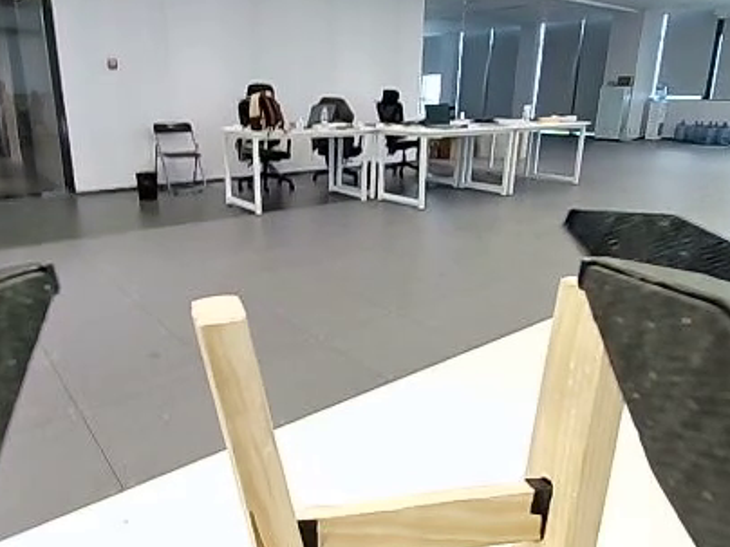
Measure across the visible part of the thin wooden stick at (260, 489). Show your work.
Actual span ≈ 1.3 cm
Endpoints: (242, 494), (285, 483)
Span in the image = sqrt((285 - 242)^2 + (494 - 483)^2) = 44 px
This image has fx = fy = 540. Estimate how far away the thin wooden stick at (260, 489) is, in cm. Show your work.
Depth = focal length * actual span / span in the image = 540 * 1.3 / 44 = 16.0 cm
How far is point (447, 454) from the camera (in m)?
0.503
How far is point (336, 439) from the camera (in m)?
0.521
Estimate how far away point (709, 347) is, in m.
0.066
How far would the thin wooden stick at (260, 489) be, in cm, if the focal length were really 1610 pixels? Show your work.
Depth = focal length * actual span / span in the image = 1610 * 1.3 / 44 = 47.6 cm
